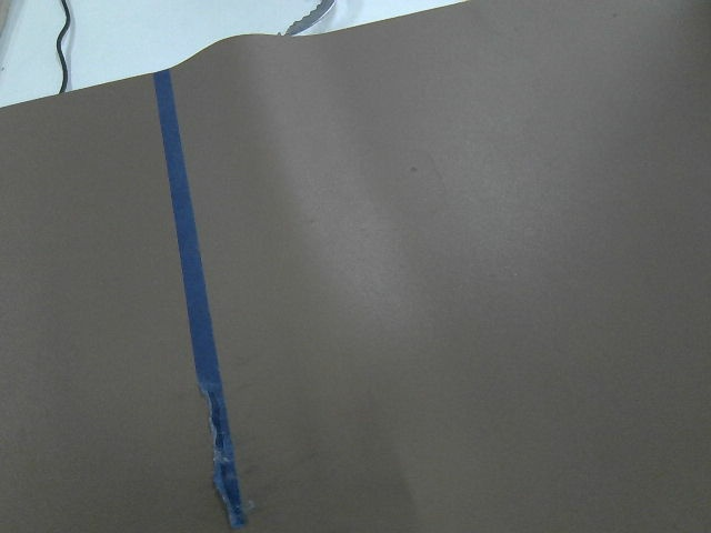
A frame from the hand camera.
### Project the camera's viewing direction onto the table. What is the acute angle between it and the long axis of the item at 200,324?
12°

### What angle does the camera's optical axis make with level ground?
63°

